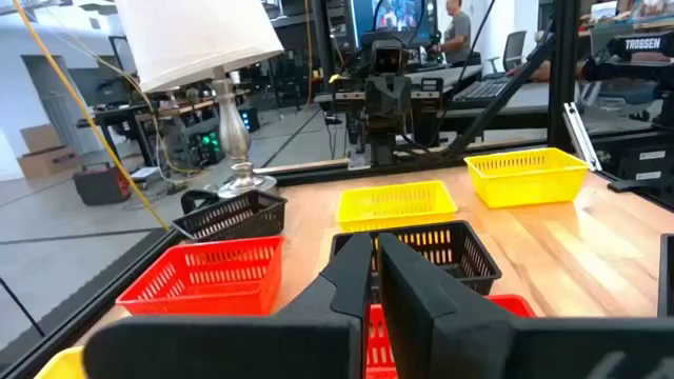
Question: gripper to the yellow basket located at column 384, row 206: go left or go right?
Answer: Confirmed: right.

Question: Is the red basket located at column 216, row 278 at a distance of less than 30cm from the tips of the gripper fingers?
Answer: No.

Question: Is the black basket located at column 448, row 243 left or right of the gripper, and by how much in centimeters?
Answer: Around 11.3cm to the right.

Question: For this image, determine the depth of the black basket located at column 448, row 243. (in centimeters)
Answer: Estimated at 39.2cm.

